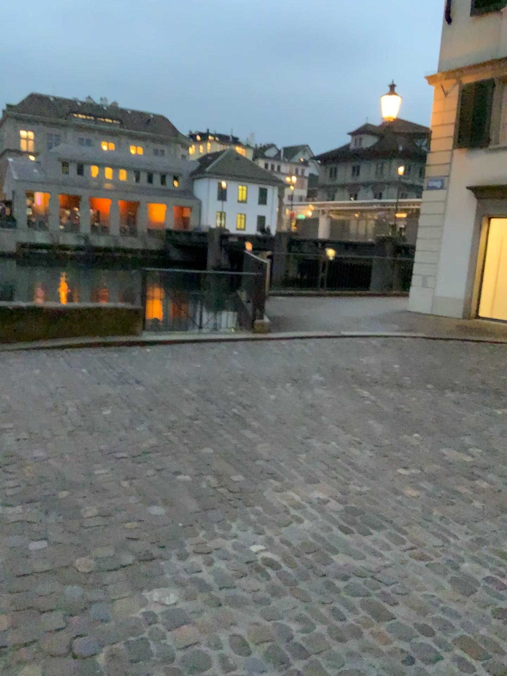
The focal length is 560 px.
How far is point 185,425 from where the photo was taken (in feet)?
14.2

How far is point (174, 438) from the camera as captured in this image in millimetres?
4035

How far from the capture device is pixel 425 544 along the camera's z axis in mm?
2646

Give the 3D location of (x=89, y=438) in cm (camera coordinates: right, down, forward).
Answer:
(-114, 76, 395)

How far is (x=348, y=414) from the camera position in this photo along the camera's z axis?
4.94 m

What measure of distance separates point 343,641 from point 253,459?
1.80 m

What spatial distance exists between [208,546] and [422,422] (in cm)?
281

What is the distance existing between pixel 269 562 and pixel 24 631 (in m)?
0.99

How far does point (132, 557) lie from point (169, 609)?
0.42 meters

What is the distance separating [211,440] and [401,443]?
1404 millimetres

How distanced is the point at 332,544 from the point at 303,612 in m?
0.55

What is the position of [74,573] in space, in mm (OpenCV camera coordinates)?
(-723, 982, 2283)

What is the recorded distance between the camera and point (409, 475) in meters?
3.51

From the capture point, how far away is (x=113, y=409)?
4707mm

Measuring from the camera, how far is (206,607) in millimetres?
2092

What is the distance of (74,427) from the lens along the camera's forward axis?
4176mm

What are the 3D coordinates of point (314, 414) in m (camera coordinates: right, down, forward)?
(0.53, 0.73, 4.88)

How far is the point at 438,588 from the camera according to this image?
229 cm
